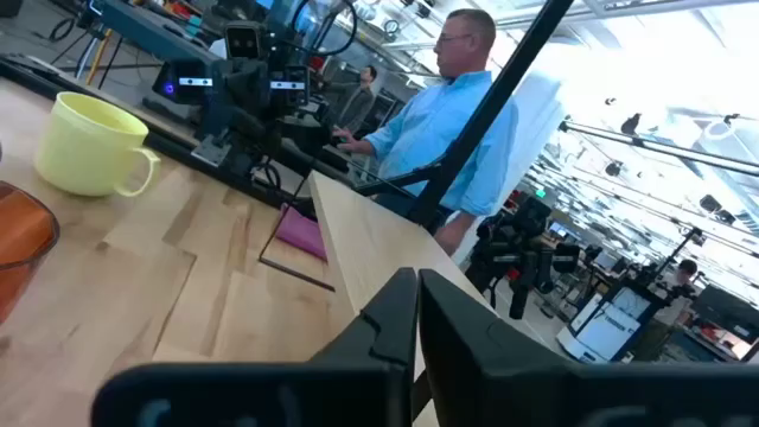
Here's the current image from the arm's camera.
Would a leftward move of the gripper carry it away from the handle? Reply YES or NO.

NO

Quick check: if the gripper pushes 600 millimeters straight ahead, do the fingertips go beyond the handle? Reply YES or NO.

YES

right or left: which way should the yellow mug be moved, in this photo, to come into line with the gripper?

right

